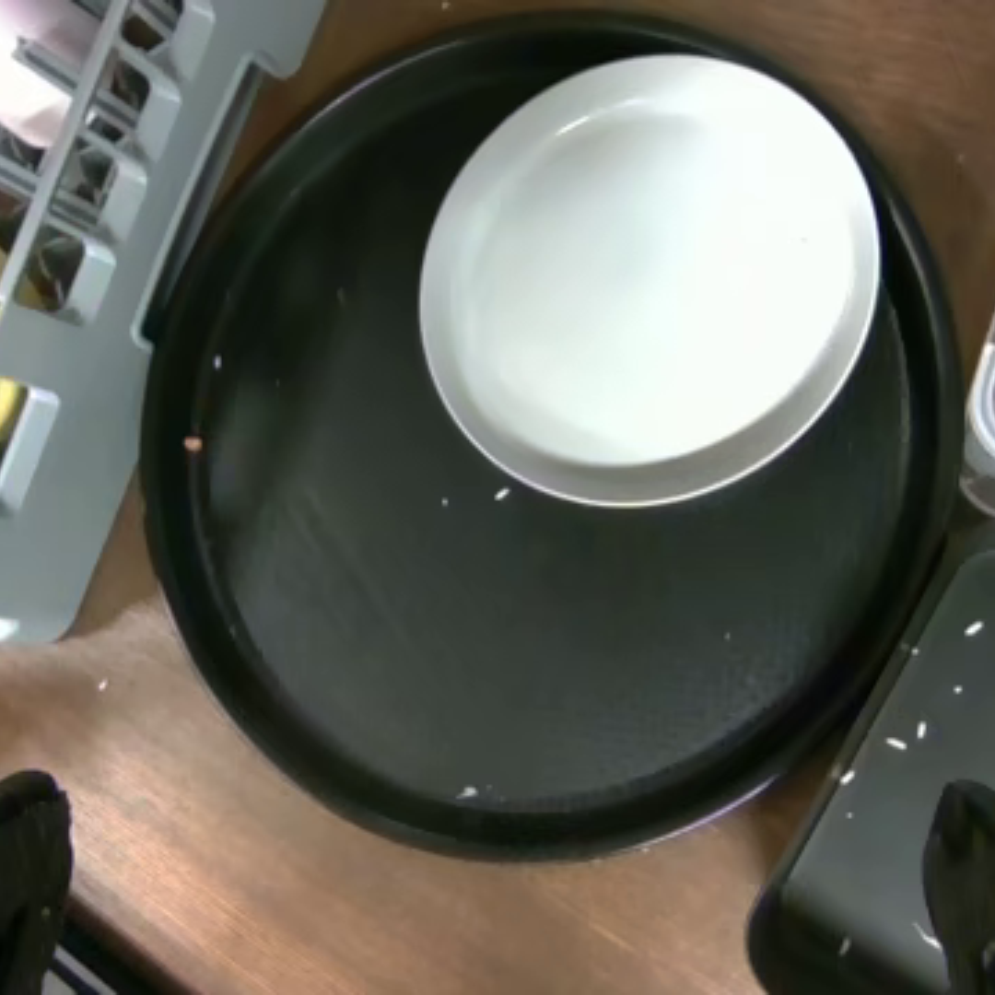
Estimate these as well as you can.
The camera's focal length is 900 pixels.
Q: Please say distance from gripper finger tip until the round tray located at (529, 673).
A: 292 mm from the fingertips.
